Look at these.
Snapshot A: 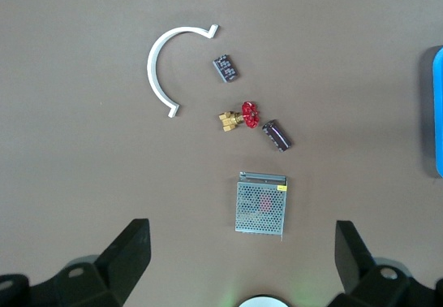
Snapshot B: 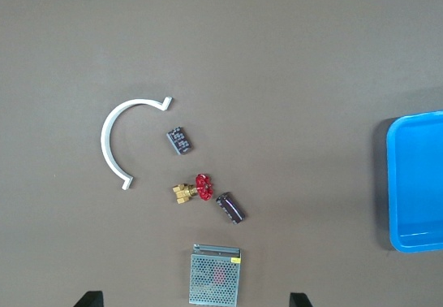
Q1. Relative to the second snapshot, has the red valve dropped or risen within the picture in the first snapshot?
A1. Risen

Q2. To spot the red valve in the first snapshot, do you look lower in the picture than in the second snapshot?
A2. No

